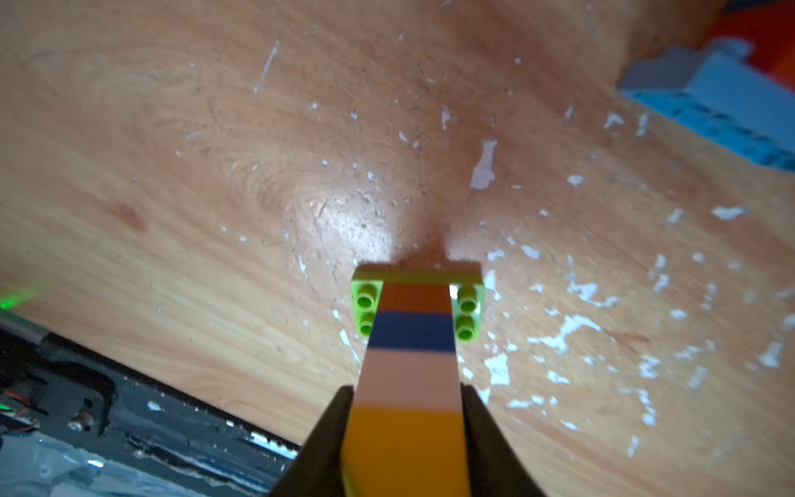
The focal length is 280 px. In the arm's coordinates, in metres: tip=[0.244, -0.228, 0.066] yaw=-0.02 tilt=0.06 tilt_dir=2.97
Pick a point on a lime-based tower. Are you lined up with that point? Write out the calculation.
Lime-based tower: pixel (411, 331)
Going straight down, the gripper lands at: (407, 294)
Gap right in the image: about 0.003 m
Gap up in the image: about 0.013 m, ignoring height (the point only appears below the landing spot because of the viewpoint)
Image right, in the arm's axes = (cos(yaw), sin(yaw)) = (cos(-0.02), sin(-0.02)) = (1.000, -0.020)
Image up, in the arm's axes = (-sin(yaw), cos(yaw)) = (0.020, 1.000)
Move = gap right * image right + gap up * image up = 0.003 * (1.000, -0.020) + 0.013 * (0.020, 1.000) = (0.003, 0.013) m
Goal = tip + move = (0.244, -0.228) + (0.003, 0.013) = (0.247, -0.215) m
Distance to move = sqrt(0.003^2 + 0.013^2) = 0.013 m
Lined up (within 0.02 m)? 0.013 < 0.02, so yes
